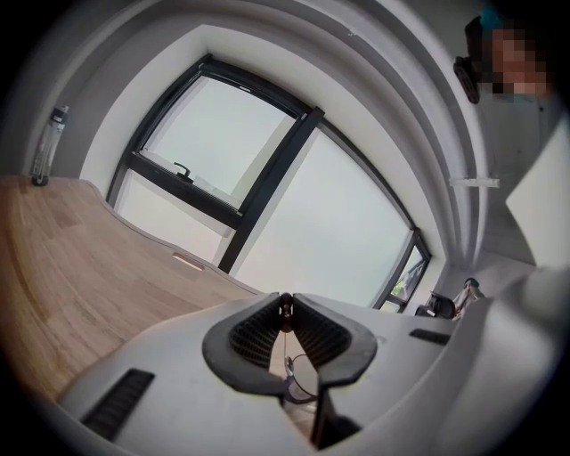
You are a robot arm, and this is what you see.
From the viewpoint of this photo, point (x=185, y=235) is 72.0 centimetres away.
Point (x=389, y=191) is at a depth of 101.2 centimetres.
Along the camera's viewing axis, point (x=232, y=244) is 72.1 centimetres out.
